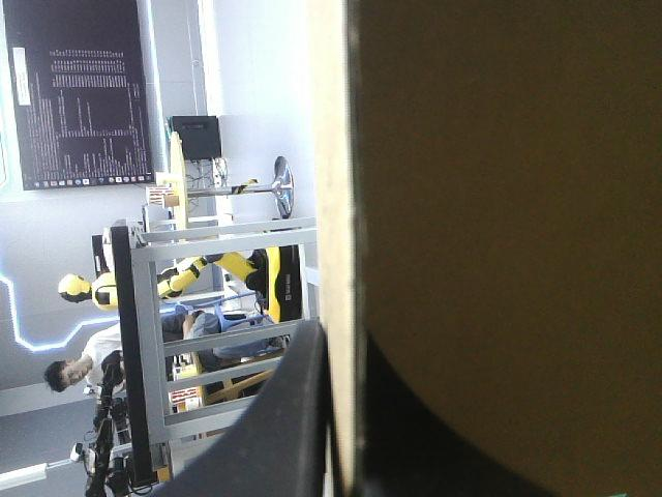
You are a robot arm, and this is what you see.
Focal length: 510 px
how far away is the spot at pixel [127, 159] from the spot at pixel [230, 405]
Give it in m.
Just about 4.11 meters.
Which lies at a shorter distance from the camera: the spot at pixel [127, 159] or the spot at pixel [230, 405]?
The spot at pixel [230, 405] is in front.
What's the camera's distance to the spot at pixel [393, 384] (m)?
Around 0.09 meters.
What's the distance to the spot at pixel [358, 416] from the camera position (m)?
Depth: 0.08 meters.
If you measured straight from the spot at pixel [358, 416] to the spot at pixel [393, 384] with a ruler, what would you get (m)?
Roughly 0.01 meters in a straight line.
Work out how far the spot at pixel [74, 165] is from the camera's viewpoint. Give it in m.
5.18 meters from the camera.
